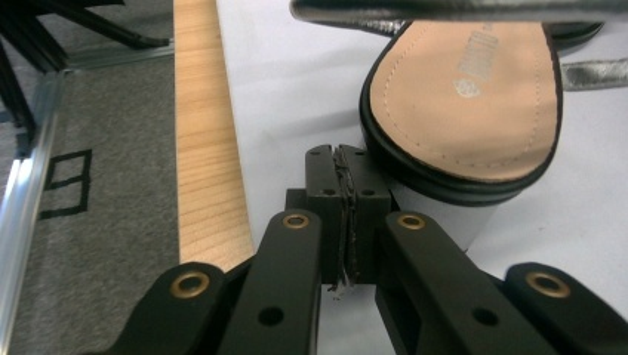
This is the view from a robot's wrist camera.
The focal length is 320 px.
sensor-to-wooden table at (203, 148) distance: 6.4 in.
farthest of the spot at pixel (110, 15) and the spot at pixel (57, 244): The spot at pixel (110, 15).
depth reading for the tan insole at (474, 95): 3.4 in.
the spot at pixel (199, 200) observed depth: 5.8 in.
the spot at pixel (458, 37) depth (from camera): 3.8 in.
